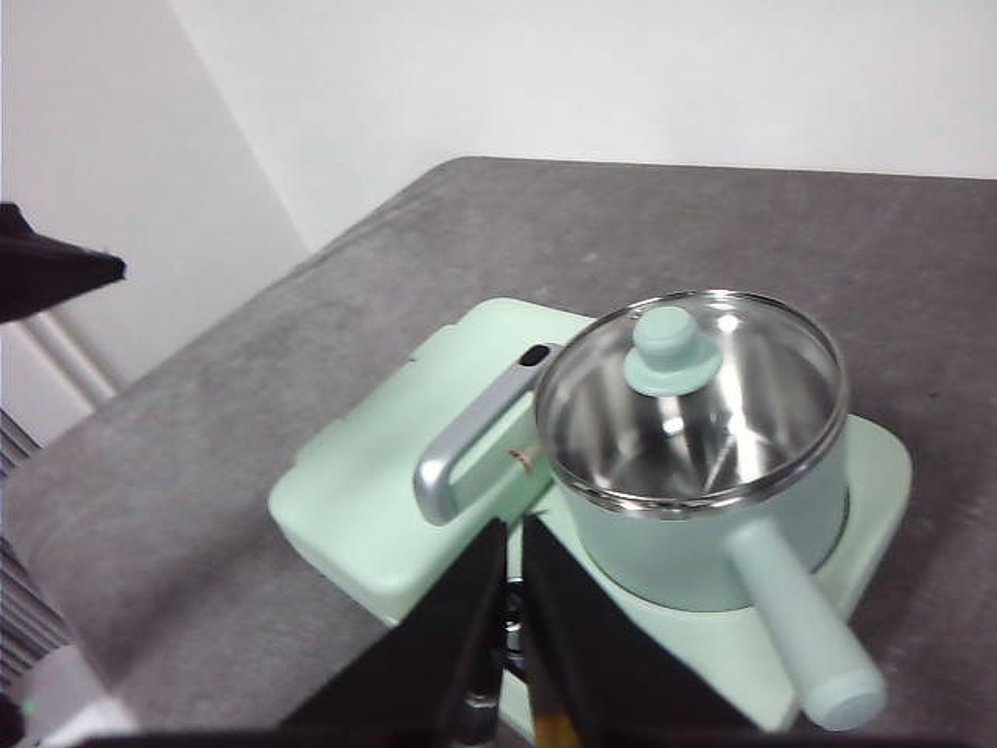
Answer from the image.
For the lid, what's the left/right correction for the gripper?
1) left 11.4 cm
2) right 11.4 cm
2)
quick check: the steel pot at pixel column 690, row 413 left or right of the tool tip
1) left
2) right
2)
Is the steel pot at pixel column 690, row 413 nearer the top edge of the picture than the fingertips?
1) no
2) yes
2)
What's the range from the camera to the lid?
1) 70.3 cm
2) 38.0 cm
2)
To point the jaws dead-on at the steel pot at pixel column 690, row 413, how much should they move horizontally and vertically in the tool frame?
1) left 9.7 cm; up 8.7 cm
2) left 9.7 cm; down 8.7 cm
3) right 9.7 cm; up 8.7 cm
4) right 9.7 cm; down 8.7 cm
4)
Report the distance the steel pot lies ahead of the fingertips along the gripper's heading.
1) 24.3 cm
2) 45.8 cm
1)
